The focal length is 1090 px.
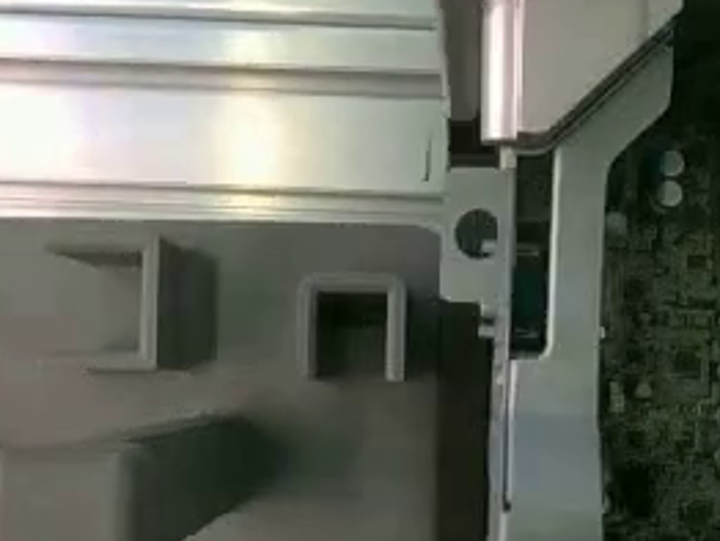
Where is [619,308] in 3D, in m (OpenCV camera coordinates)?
(0.079, 0.012, 0.327)

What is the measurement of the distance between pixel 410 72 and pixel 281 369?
0.340 ft

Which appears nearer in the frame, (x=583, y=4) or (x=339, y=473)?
(x=583, y=4)

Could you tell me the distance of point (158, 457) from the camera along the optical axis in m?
0.232

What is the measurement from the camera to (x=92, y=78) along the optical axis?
14.45 inches

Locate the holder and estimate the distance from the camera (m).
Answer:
(83, 536), 0.209 m

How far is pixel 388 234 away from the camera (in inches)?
13.65

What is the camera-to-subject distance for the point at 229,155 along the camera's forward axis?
1.182 feet

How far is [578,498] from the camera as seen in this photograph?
177 millimetres

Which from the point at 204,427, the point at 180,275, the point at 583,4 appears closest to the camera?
the point at 583,4

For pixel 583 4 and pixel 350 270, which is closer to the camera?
pixel 583 4

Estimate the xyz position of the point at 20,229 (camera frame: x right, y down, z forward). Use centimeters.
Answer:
(-10.6, -1.3, 35.8)

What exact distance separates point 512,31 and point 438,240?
0.522ft

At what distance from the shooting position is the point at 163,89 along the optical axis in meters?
0.364

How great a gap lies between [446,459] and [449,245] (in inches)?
6.09

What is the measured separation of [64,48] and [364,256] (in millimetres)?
120

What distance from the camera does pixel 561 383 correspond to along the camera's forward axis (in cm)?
19.2

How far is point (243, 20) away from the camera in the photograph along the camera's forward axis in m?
0.364
